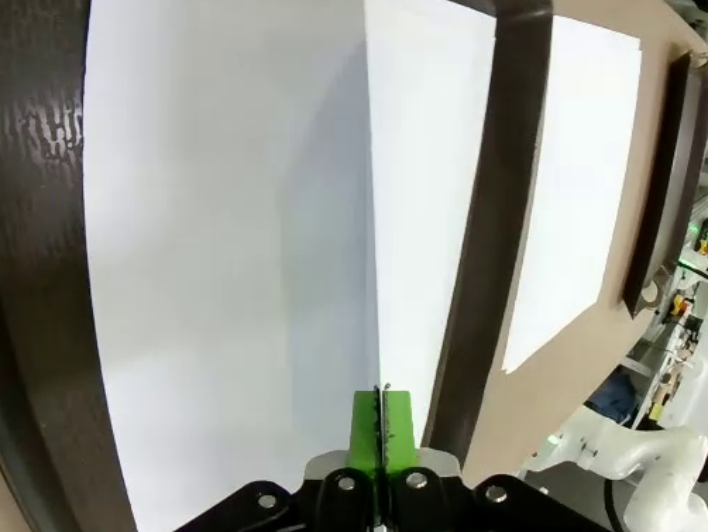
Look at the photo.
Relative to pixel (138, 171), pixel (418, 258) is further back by 0.124 m.
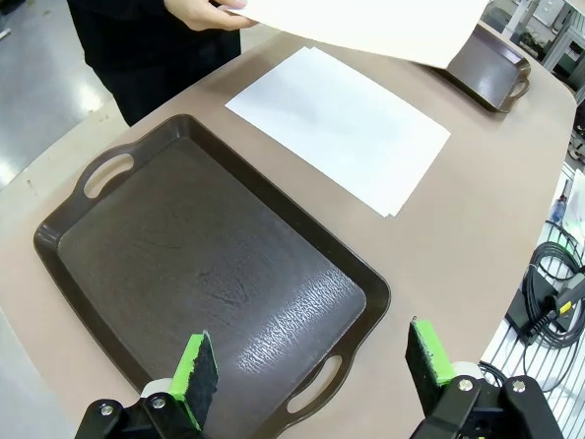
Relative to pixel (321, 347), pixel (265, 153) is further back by 0.109 m.
